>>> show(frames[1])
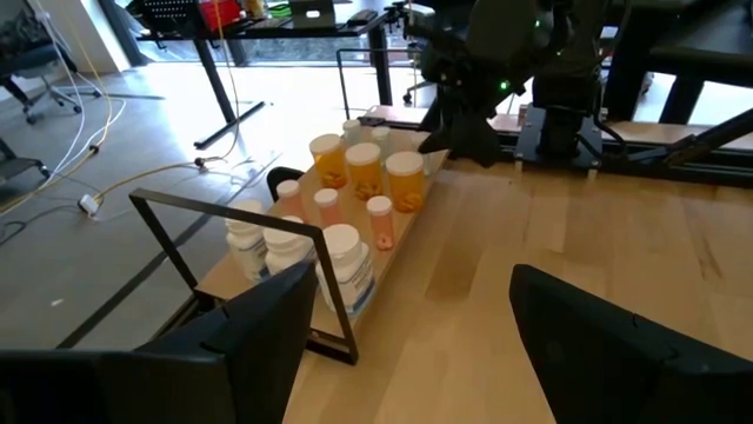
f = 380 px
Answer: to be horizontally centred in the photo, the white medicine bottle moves right.
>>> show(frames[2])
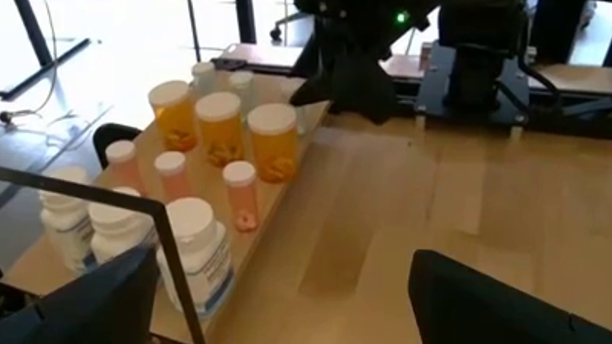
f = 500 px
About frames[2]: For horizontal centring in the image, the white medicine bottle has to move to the right.
